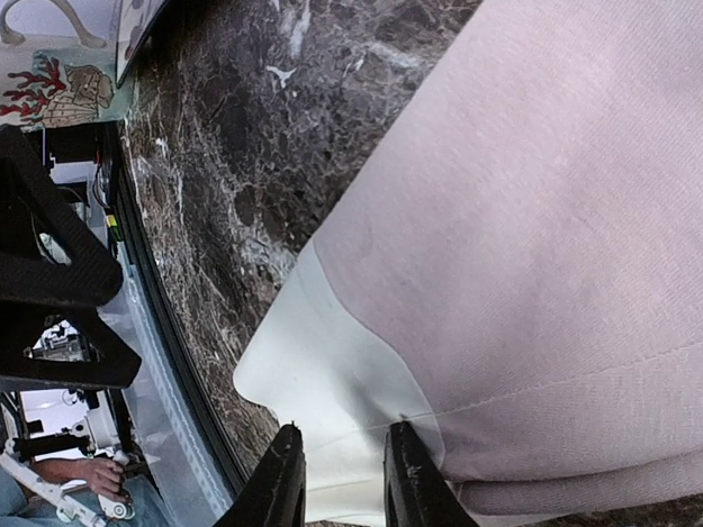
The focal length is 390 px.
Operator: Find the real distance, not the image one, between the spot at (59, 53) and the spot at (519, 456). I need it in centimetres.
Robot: 36.7 centimetres
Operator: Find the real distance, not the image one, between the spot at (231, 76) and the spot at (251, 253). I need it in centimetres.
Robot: 7.3 centimetres
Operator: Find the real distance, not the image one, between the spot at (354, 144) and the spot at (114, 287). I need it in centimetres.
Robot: 8.0 centimetres
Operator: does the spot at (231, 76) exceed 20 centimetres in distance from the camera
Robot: no
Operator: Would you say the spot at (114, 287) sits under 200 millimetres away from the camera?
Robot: yes
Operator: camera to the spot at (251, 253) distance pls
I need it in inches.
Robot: 5.6 inches
